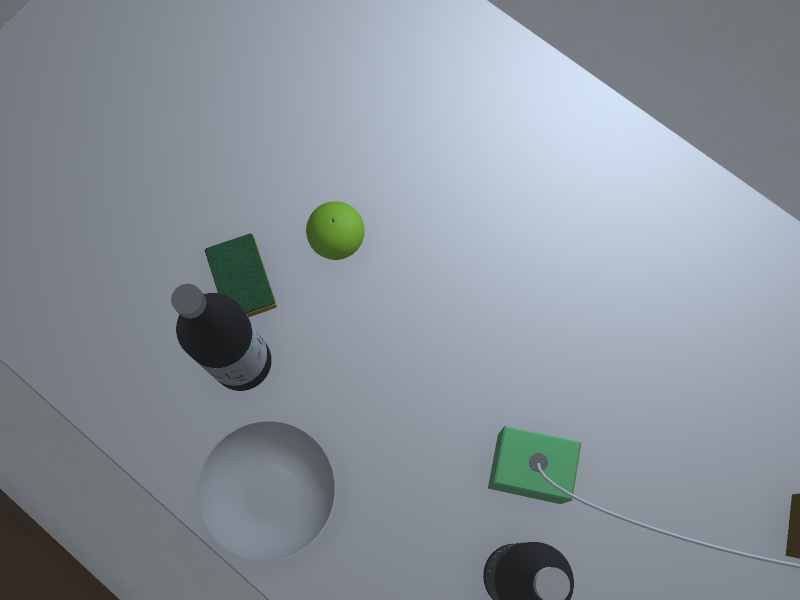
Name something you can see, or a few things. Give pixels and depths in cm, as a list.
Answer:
- sponge [241,274]: 118.1 cm

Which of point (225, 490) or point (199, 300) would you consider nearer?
point (199, 300)

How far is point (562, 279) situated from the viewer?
1202mm

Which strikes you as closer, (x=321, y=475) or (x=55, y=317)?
(x=321, y=475)

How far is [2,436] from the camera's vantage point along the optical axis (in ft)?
6.319

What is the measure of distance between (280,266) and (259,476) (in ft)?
0.885

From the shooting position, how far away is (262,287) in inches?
46.30

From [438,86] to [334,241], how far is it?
285 mm

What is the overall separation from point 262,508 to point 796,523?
633 mm

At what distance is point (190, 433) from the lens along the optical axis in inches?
45.46

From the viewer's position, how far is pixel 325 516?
1.096 m

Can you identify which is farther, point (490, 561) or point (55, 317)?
point (55, 317)

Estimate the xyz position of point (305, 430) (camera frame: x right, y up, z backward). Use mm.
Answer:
(-112, -155, -1104)

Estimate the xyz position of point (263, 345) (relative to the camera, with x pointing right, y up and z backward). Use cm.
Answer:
(-16.3, -5.4, -111.4)

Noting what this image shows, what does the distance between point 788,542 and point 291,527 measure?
0.592 meters

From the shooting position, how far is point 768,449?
3.750 feet

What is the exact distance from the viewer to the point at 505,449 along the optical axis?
3.475 ft

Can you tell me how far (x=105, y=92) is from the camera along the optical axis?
127.8 cm
